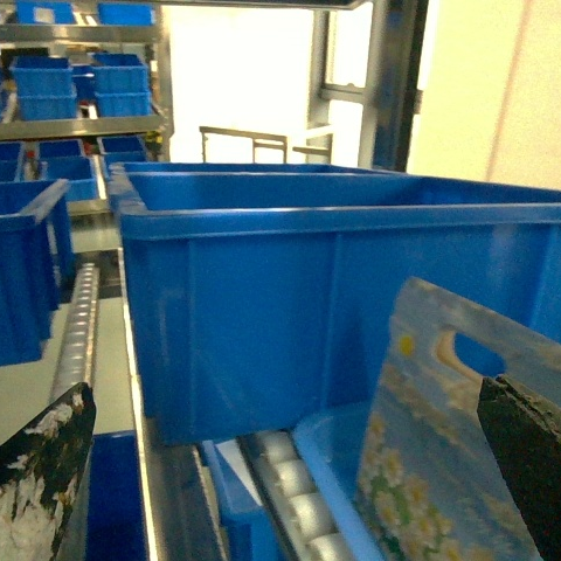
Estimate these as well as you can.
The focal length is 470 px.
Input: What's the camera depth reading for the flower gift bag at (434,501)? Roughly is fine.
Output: Its depth is about 23 centimeters.
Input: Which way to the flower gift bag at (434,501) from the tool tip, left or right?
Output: Right, as far as I can tell.
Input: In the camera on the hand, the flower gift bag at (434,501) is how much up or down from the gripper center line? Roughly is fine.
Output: A correction of 14 centimeters down.
